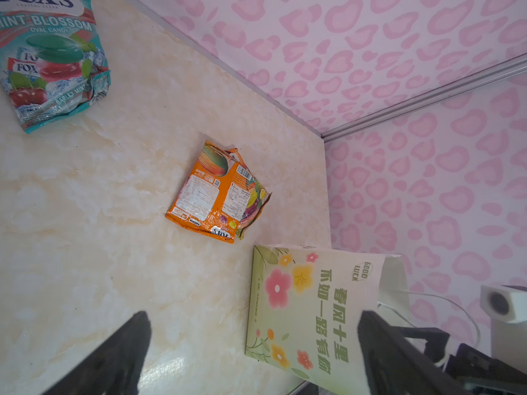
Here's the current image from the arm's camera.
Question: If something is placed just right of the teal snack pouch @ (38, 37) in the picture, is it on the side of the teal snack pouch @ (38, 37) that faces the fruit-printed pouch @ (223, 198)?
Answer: yes

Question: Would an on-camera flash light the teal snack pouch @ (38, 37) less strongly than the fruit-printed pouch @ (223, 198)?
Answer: no

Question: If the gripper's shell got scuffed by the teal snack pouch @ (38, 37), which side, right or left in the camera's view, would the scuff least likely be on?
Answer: right

